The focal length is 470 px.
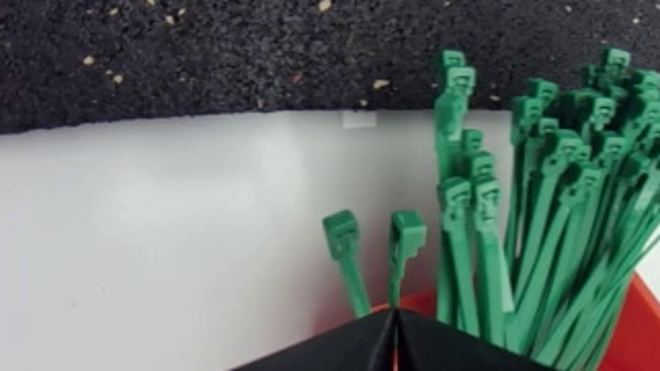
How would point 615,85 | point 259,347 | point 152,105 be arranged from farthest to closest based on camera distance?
point 259,347
point 152,105
point 615,85

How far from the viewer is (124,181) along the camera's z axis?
0.548 ft

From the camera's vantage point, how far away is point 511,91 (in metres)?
0.201

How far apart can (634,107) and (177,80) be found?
14.7cm

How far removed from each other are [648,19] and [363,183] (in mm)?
205

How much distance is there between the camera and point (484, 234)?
0.423 ft

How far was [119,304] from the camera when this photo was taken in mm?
177

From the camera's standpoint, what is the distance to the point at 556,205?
0.130m

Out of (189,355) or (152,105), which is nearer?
(152,105)

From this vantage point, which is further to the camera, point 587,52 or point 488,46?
point 587,52

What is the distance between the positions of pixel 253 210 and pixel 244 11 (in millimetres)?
78

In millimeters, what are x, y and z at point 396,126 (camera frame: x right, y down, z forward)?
(28, -26, 198)

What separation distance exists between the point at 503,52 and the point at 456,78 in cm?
9.3

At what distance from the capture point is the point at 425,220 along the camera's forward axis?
0.711 feet

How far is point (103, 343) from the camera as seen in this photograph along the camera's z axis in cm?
17.8

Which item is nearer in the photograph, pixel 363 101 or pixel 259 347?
pixel 363 101

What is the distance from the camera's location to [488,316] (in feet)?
0.455

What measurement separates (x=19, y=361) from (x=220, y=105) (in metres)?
0.147

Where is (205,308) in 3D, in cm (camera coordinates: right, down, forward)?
(-5.4, 5.2, 19.1)

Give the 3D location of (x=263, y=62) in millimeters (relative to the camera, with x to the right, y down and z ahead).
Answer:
(-25, -44, 163)

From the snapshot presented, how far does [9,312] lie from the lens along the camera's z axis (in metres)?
0.160

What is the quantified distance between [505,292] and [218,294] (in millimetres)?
117

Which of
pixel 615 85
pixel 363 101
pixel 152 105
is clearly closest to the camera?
pixel 615 85
